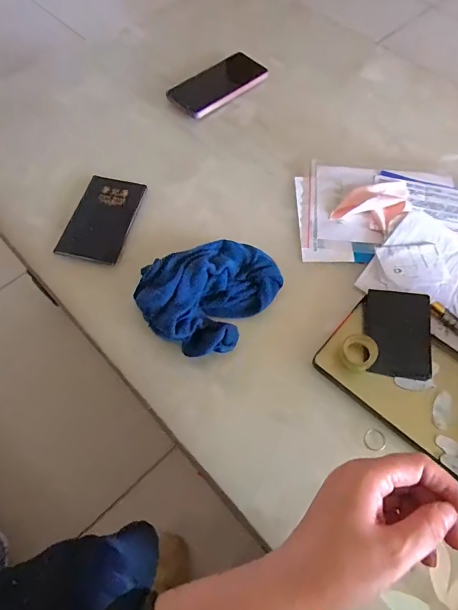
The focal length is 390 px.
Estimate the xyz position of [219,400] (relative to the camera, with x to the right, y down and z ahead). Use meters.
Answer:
(-0.010, 0.101, 0.419)

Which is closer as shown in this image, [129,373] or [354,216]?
[129,373]

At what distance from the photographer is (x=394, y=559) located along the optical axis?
219 millimetres

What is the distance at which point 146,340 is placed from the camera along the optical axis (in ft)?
1.444

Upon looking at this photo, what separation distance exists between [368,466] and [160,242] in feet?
1.148

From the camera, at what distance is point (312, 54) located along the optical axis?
0.652m

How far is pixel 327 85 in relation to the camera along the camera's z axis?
626 millimetres

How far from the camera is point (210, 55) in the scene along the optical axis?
661mm

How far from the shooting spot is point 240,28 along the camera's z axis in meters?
0.672

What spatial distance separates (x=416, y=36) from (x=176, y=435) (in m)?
2.202

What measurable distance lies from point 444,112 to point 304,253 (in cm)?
34.3

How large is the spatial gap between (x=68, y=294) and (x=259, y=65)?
19.14 inches

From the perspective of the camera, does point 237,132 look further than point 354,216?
Yes

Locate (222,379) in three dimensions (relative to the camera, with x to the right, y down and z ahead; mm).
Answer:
(-7, 80, 424)

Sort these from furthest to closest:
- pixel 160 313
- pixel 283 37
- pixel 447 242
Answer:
pixel 283 37 → pixel 447 242 → pixel 160 313

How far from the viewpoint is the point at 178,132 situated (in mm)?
584

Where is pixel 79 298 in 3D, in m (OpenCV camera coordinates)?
(-0.175, -0.008, 0.461)

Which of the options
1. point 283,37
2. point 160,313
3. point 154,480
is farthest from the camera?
point 154,480

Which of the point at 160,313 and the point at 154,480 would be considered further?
the point at 154,480

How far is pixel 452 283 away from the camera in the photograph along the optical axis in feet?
1.547

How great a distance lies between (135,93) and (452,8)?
186.2 cm

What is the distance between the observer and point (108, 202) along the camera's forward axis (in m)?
0.512

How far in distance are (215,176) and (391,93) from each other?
12.57 inches
